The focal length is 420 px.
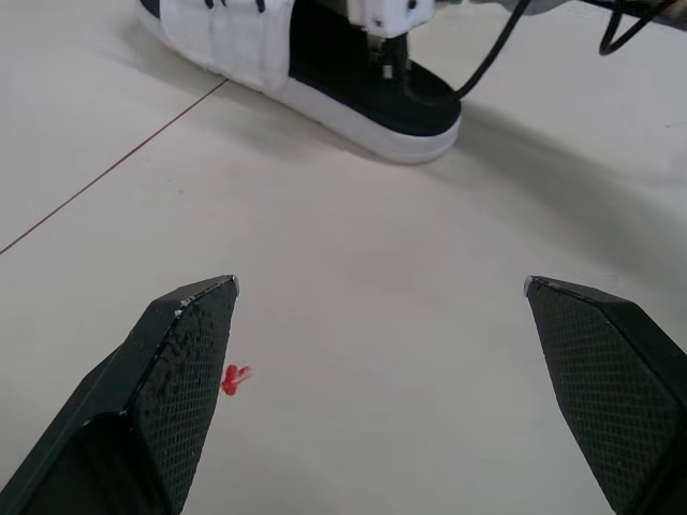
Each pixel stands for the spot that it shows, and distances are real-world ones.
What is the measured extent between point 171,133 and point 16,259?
4.60 inches

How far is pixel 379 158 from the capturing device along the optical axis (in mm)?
283

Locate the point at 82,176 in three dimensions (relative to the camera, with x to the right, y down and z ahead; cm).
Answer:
(-15.0, -4.7, 24.0)

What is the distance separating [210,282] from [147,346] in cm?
3.3

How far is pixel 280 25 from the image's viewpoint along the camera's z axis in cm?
25.8

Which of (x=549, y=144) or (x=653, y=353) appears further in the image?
(x=549, y=144)

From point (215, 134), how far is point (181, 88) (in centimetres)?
5.9

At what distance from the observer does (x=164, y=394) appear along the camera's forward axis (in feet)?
0.209

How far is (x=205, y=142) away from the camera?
0.890 ft

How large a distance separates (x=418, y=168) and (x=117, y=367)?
247 mm

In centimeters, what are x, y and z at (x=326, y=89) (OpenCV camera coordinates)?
(-1.1, -10.8, 27.1)

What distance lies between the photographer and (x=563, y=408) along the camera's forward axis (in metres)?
0.085

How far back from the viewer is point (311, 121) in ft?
0.977

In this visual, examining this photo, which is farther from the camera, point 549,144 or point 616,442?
point 549,144

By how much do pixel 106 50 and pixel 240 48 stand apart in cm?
12.4

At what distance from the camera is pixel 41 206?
0.734 feet

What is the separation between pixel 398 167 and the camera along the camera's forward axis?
0.919 feet

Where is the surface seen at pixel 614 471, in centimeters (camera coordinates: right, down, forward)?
(4.4, 3.5, 6.9)

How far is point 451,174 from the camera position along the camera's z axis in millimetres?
283
